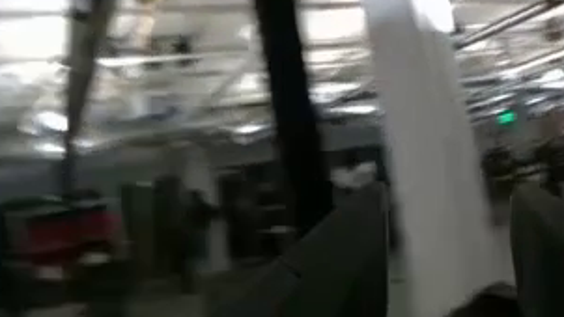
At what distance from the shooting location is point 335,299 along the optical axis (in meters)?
0.066

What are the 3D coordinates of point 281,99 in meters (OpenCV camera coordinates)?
(0.000, -0.051, 0.523)

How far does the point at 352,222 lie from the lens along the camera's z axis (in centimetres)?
8.8

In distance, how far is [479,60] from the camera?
4.828 metres

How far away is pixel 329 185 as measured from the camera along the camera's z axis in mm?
526

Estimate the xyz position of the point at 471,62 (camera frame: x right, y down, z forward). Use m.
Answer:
(1.575, -0.798, 4.839)

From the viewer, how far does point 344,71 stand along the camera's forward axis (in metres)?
4.610

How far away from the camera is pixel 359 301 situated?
0.233ft

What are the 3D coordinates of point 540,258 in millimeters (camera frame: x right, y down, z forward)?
(37, 15, 84)

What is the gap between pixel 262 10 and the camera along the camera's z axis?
524mm

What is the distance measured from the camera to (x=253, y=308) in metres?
0.066

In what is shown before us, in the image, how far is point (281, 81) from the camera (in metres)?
0.523
